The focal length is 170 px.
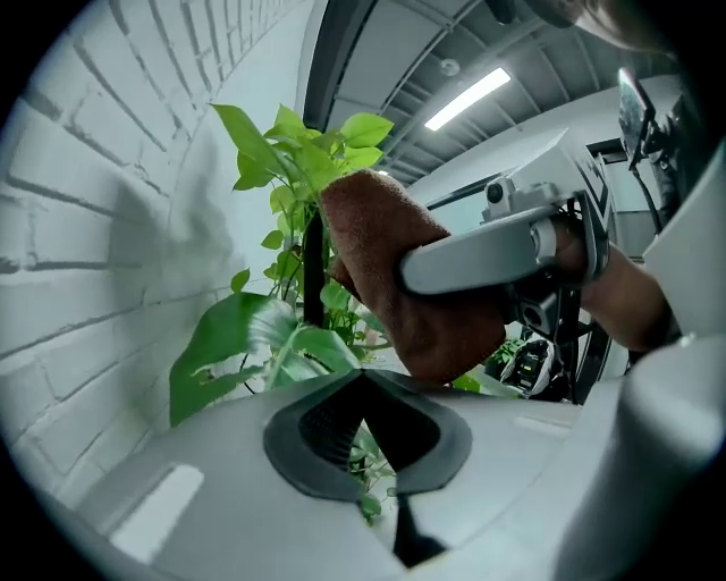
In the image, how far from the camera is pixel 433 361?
4.27 inches

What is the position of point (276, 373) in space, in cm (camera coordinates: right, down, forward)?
(-8.5, 8.5, 14.9)

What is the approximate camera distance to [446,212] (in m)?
2.87

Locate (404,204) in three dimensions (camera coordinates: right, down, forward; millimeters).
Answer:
(26, -52, 99)

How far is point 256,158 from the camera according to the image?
251 millimetres

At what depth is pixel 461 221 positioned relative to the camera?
8.450ft

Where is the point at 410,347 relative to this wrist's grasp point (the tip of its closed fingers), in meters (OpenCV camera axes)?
(0.025, -0.012, 0.001)

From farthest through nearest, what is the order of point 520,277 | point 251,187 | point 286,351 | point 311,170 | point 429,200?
point 429,200
point 251,187
point 311,170
point 286,351
point 520,277

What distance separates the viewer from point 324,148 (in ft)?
1.20

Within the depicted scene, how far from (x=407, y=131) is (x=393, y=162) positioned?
89.3 centimetres

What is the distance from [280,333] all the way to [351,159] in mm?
601

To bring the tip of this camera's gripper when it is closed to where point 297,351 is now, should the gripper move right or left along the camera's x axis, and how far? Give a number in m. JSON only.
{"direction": "left", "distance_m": 0.089}

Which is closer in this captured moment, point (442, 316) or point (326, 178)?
point (442, 316)

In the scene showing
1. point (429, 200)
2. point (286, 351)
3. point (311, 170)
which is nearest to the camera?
point (286, 351)

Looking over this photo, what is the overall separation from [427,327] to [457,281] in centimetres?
3.5

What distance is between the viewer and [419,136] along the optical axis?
2.17 m

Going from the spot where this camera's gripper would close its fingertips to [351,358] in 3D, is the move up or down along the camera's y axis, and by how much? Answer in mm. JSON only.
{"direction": "down", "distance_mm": 39}

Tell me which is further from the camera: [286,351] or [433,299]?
[286,351]

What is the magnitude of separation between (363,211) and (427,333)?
0.09 meters

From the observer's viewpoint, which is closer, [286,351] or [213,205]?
[286,351]

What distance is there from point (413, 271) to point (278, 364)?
0.16 metres

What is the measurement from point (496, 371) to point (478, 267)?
2244mm

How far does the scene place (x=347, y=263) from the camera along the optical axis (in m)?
0.11

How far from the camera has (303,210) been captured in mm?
482

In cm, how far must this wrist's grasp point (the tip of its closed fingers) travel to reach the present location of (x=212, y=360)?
16.4

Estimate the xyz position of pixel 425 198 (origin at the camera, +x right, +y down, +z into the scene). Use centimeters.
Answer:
(135.4, -192.2, 328.9)

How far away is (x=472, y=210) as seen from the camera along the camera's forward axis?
7.681 ft
